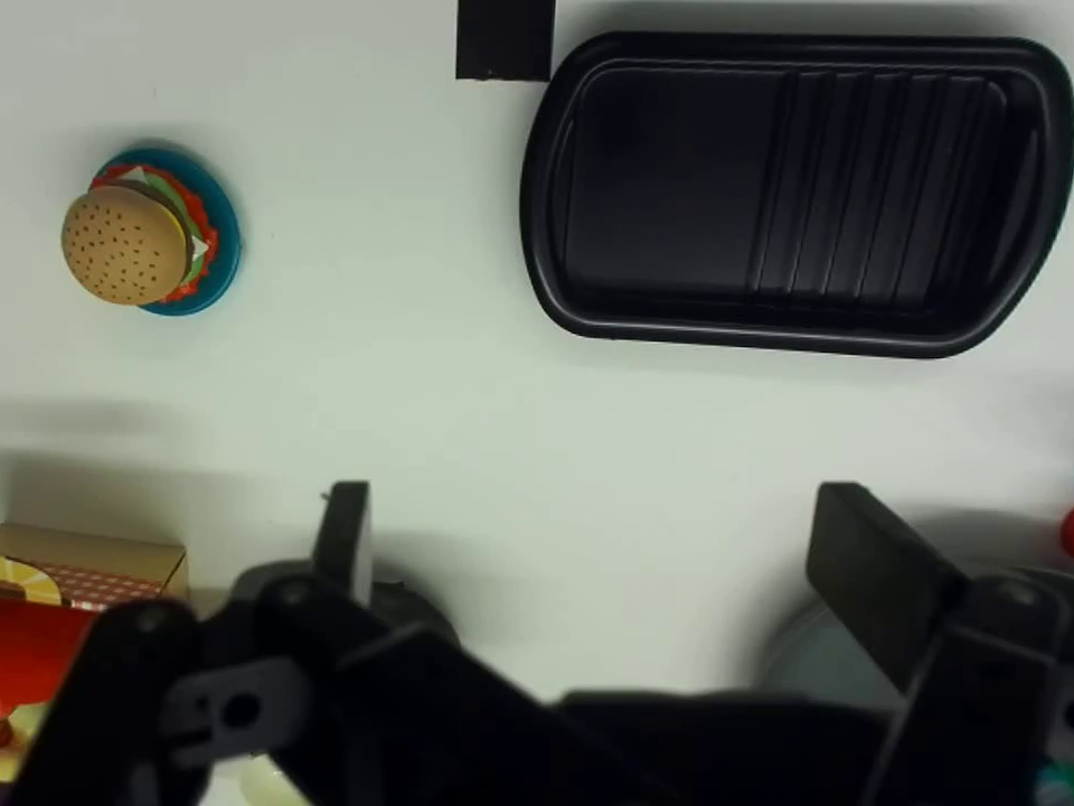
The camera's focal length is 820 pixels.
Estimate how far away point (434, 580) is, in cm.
56.7
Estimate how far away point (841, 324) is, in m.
0.442
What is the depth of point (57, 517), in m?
0.604
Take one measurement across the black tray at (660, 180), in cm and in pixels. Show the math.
Real size ≈ 26.1 cm
Edge pixels: (520, 191), (1067, 199)
Size in the image = √((1067 − 520)² + (199 − 191)²) = 547 px
